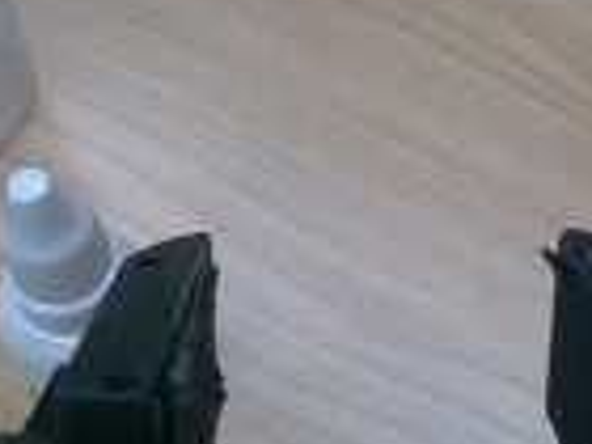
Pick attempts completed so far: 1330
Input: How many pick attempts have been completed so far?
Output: So far, 1330 pick attempts have been completed.
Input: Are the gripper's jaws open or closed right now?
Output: They are open.
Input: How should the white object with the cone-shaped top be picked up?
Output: Grip it gently around its body, keeping it upright and avoiding pressure on the narrow tip.
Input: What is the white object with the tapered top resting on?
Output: A light wood-grain surface.
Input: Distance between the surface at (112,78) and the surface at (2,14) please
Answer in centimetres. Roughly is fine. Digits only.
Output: 4
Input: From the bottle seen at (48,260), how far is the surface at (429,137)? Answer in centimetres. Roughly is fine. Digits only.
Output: 13
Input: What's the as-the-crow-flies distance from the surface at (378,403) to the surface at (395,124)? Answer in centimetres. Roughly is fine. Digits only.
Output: 8
